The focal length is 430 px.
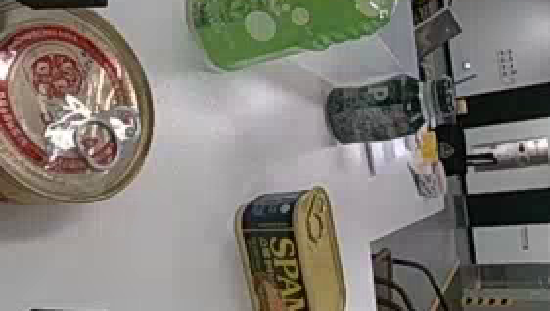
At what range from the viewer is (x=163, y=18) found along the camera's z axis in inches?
10.06

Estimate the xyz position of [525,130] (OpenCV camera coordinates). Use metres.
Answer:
(3.734, -0.381, 6.019)

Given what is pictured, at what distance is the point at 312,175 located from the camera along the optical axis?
1.359ft

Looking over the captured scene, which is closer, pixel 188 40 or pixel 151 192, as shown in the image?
pixel 151 192

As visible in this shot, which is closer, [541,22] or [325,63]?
[325,63]

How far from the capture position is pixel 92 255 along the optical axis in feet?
0.637

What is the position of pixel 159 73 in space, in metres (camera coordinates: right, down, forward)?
(-0.065, -0.047, 0.247)

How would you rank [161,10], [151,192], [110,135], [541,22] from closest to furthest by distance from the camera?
[110,135] → [151,192] → [161,10] → [541,22]

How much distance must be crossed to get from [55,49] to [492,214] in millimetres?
7038

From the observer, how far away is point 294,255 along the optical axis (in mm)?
275

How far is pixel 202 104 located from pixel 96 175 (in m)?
0.125

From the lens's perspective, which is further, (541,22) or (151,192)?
(541,22)

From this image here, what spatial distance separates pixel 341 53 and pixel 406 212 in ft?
2.930

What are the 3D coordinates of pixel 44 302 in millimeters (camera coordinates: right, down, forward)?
(-90, 57, 173)

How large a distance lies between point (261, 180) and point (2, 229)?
0.189 meters

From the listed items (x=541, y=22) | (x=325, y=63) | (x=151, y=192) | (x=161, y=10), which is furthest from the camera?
(x=541, y=22)

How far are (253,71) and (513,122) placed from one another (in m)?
6.816

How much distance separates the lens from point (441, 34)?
39.93 inches

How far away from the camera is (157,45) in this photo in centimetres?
24.8

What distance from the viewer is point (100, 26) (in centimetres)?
17.2

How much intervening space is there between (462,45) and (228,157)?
693.7cm

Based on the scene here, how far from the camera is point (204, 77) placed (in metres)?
0.284

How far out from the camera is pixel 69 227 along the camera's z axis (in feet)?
0.611
